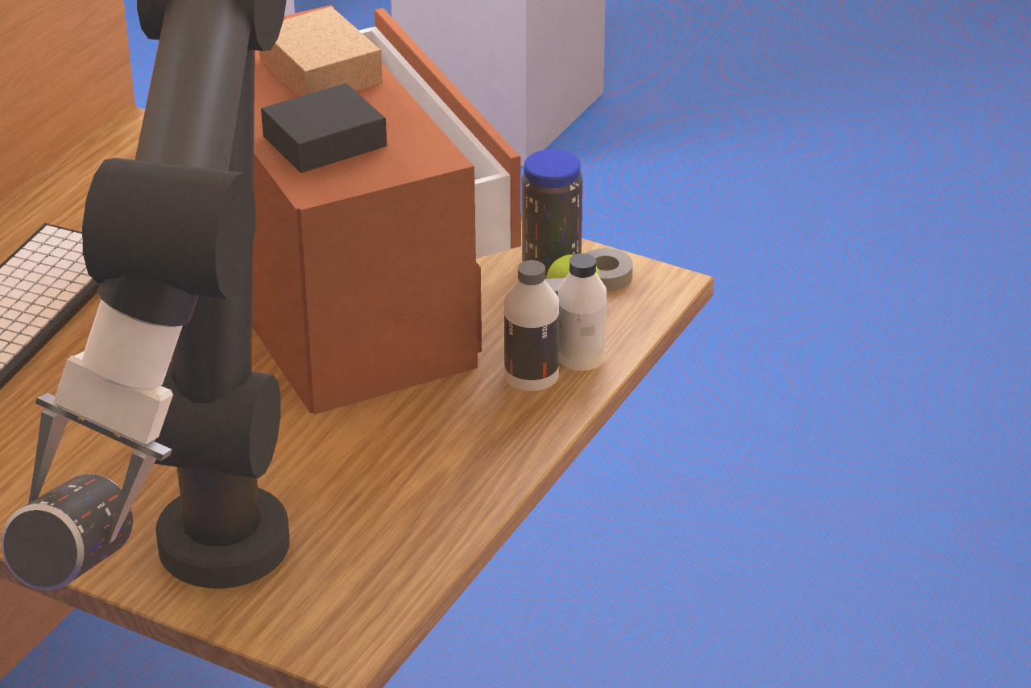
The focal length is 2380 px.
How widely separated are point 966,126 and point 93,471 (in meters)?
2.42

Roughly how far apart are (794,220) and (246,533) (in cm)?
204.4

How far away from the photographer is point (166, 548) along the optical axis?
2.41 metres

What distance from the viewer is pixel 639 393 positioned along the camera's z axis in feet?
12.62

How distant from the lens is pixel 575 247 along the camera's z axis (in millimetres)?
2846

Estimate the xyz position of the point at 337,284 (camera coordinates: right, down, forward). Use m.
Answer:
(-0.192, -0.064, 2.558)

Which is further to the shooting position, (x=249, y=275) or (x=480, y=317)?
(x=480, y=317)

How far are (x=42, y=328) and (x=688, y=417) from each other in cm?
133.4

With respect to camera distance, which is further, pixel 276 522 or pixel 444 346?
pixel 444 346

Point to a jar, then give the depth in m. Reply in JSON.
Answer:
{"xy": [551, 206], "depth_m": 2.796}

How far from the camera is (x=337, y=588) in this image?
94.83 inches

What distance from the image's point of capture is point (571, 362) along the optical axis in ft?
8.87

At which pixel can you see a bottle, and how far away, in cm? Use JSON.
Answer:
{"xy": [581, 315], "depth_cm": 266.1}

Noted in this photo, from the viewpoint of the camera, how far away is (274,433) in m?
2.39

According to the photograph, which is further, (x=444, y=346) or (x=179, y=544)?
(x=444, y=346)

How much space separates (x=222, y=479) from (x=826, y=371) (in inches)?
68.12

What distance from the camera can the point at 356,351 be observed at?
2.62m

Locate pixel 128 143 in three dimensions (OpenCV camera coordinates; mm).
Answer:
(-507, -262, 3114)

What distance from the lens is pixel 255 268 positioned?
8.843ft
